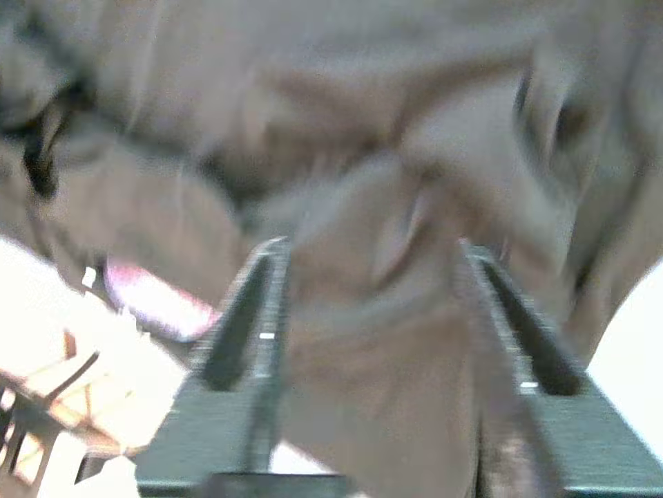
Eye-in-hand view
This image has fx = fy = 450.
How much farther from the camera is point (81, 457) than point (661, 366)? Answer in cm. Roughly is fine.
around 36 cm

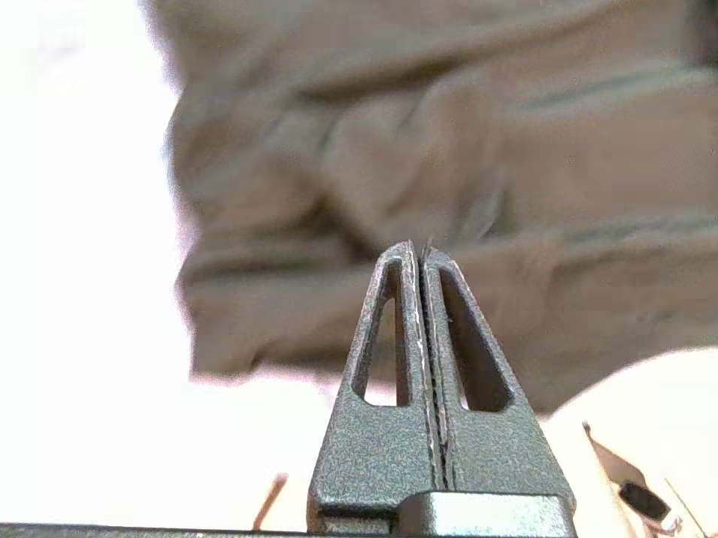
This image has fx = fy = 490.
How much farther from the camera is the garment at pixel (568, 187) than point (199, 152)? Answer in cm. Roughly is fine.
around 4 cm

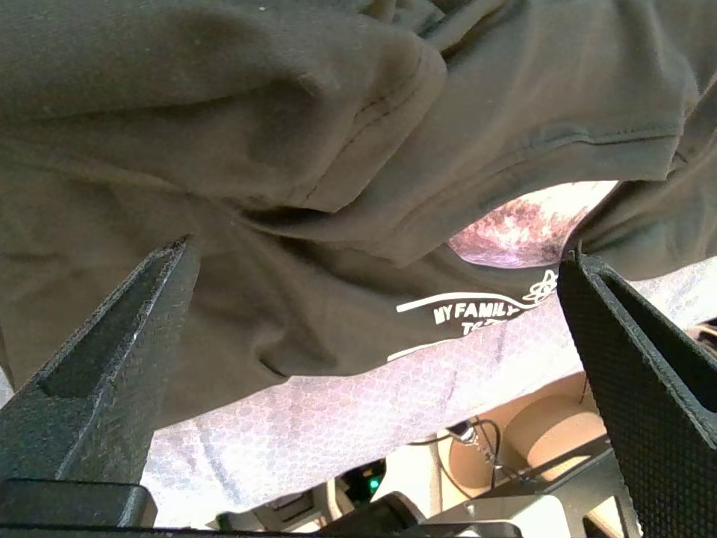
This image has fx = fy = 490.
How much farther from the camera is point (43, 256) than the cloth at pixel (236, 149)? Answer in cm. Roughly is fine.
around 3 cm

